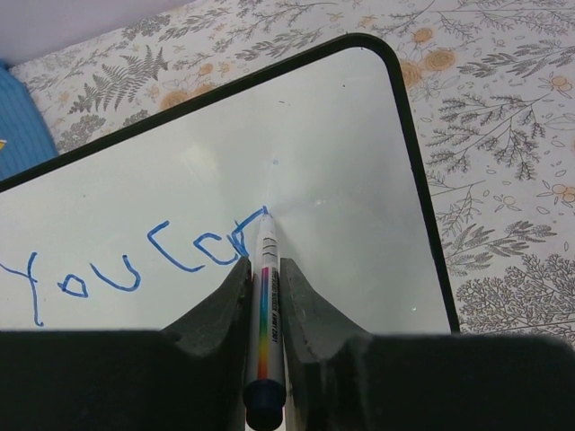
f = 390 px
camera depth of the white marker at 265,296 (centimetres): 12.0
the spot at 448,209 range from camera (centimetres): 33.1
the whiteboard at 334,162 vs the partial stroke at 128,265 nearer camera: whiteboard
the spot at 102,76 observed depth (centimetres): 53.3
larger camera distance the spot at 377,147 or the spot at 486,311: spot at 486,311
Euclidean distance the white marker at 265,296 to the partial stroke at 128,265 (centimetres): 14.0
